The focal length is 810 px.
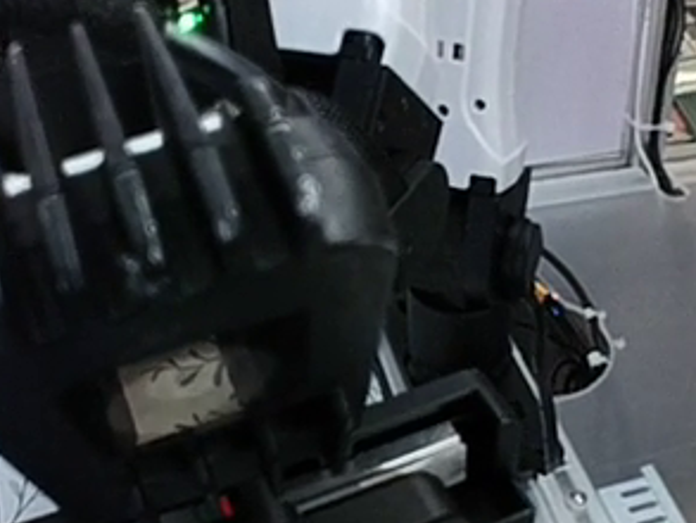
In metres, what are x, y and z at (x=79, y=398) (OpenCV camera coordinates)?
(-0.020, 0.010, 0.057)

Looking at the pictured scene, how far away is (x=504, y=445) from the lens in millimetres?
133

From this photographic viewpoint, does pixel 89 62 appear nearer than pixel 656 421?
Yes

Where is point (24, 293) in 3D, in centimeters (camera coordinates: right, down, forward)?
(-2.0, 0.2, 4.8)

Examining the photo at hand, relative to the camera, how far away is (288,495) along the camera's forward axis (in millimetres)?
118

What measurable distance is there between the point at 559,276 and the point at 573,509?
0.203m

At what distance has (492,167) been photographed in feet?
1.243

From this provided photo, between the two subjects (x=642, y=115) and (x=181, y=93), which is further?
(x=642, y=115)

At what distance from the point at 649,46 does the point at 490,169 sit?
0.344 meters

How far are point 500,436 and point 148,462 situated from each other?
7.4 centimetres

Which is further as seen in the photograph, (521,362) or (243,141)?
(521,362)

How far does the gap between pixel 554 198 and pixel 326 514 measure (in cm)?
58.2

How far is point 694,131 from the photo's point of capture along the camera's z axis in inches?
29.41

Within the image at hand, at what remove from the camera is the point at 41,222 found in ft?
0.159

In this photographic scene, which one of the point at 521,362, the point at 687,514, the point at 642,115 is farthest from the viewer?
the point at 642,115

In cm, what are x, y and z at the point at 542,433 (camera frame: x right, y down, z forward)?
(11.2, 9.8, 45.0)

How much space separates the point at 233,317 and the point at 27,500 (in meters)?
0.439

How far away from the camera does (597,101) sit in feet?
2.209

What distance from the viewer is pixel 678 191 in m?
0.663

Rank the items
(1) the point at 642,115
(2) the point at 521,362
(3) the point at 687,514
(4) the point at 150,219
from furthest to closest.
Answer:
(1) the point at 642,115
(2) the point at 521,362
(3) the point at 687,514
(4) the point at 150,219

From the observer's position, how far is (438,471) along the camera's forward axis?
12.9 cm

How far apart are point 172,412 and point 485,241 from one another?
33.2 centimetres

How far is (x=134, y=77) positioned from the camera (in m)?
0.057
